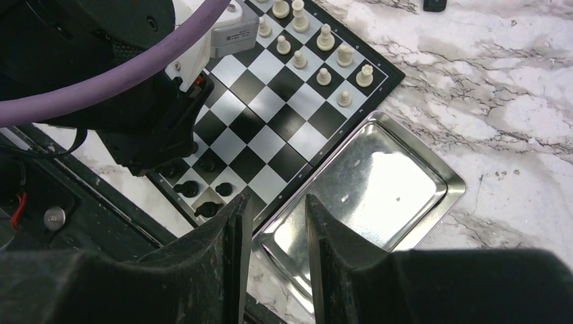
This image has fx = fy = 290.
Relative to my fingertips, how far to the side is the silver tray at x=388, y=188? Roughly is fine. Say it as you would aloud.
right eleven centimetres

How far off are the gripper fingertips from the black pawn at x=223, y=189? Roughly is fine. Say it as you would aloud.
nineteen centimetres

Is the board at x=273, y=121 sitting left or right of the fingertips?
left

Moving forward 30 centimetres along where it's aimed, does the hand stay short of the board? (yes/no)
no

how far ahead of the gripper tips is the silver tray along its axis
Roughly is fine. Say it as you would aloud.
ten centimetres

